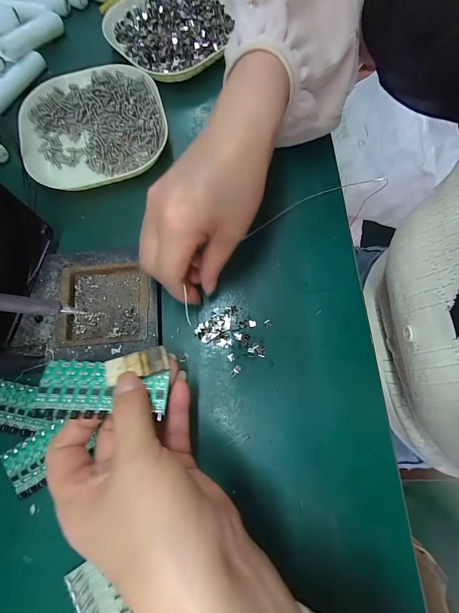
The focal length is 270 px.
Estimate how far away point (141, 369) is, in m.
0.174
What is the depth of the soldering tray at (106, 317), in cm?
23.1
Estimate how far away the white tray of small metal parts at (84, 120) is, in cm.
27.3
